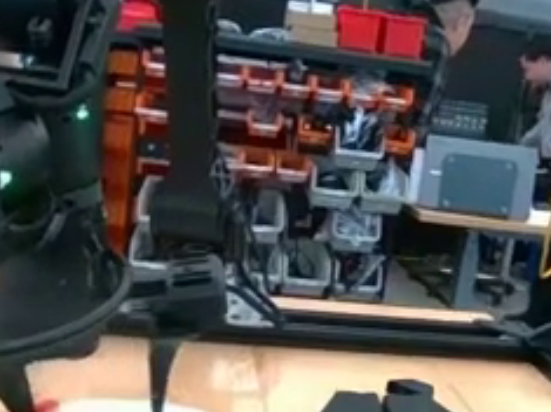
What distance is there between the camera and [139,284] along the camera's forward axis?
0.432 meters

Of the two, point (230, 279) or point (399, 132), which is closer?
point (230, 279)

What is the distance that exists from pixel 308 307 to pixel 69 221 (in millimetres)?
479

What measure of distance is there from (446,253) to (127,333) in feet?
7.036

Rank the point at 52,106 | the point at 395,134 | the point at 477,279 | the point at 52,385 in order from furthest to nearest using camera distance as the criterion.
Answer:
the point at 477,279, the point at 395,134, the point at 52,385, the point at 52,106

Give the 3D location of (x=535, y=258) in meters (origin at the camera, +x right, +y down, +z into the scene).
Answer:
(0.873, 0.178, 2.487)

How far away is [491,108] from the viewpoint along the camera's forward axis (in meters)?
3.830

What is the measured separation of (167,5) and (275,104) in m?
1.569

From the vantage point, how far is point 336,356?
2.406 ft

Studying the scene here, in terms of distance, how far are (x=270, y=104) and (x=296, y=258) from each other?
1.509 feet

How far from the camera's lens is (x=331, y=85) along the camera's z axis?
2.190m

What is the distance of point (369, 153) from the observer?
2.173 metres

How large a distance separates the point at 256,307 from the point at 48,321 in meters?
0.403

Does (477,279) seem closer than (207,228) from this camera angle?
No

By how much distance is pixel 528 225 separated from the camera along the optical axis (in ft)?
7.172

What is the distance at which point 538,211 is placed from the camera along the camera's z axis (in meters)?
2.355

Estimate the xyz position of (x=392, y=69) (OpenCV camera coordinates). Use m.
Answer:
(0.338, -0.386, 2.190)

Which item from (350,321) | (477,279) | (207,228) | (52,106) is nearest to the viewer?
(52,106)

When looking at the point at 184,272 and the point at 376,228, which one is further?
the point at 376,228

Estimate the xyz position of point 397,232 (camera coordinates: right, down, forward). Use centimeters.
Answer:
(39.9, 9.1, 244.5)

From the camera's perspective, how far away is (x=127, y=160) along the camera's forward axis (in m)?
2.420

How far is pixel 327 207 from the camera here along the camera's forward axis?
7.184 feet

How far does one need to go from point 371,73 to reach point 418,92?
14.8cm
